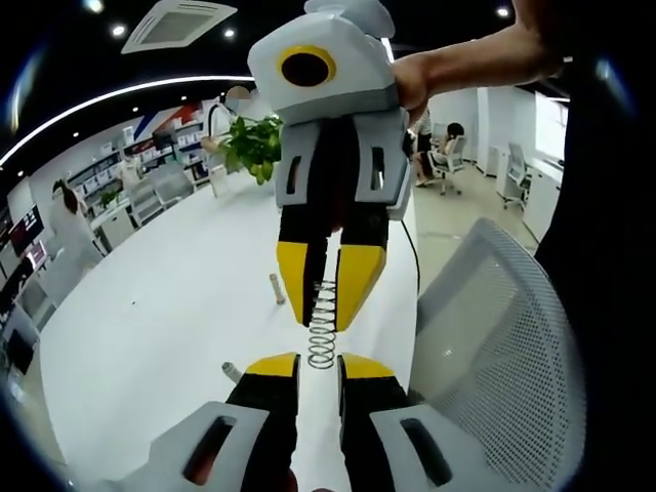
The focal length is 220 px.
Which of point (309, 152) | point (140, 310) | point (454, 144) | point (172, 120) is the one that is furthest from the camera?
point (172, 120)

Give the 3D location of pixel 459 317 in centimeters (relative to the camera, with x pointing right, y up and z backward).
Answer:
(18.4, -8.2, -24.1)

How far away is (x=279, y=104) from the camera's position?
0.105m

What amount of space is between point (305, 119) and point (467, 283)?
267 mm

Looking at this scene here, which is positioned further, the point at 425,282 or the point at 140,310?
the point at 425,282

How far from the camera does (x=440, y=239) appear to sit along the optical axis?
1.849 meters

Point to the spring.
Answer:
(323, 339)

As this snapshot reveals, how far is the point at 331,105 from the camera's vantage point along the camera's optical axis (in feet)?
0.342

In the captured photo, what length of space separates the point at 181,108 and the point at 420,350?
22.423 ft

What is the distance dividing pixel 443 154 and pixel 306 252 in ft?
9.817

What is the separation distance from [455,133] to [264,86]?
12.042 ft

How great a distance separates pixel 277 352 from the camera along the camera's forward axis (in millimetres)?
277

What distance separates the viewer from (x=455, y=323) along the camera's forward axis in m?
0.245

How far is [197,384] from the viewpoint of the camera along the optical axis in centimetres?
23.1

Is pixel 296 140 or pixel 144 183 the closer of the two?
pixel 296 140

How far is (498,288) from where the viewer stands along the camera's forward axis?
184 mm

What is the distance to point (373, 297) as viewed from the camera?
0.341m

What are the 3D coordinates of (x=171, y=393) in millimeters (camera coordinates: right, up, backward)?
(-222, -203, -213)
